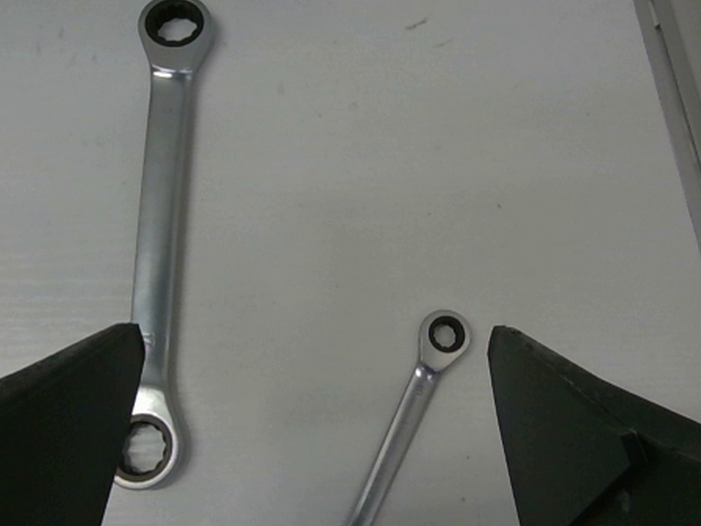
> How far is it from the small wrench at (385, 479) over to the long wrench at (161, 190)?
Approx. 161 millimeters.
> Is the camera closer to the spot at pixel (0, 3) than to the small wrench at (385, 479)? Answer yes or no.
No.
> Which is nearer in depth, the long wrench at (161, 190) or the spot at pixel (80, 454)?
The spot at pixel (80, 454).
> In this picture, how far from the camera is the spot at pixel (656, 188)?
Approx. 307 millimeters.
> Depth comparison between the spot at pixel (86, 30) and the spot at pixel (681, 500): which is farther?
The spot at pixel (86, 30).
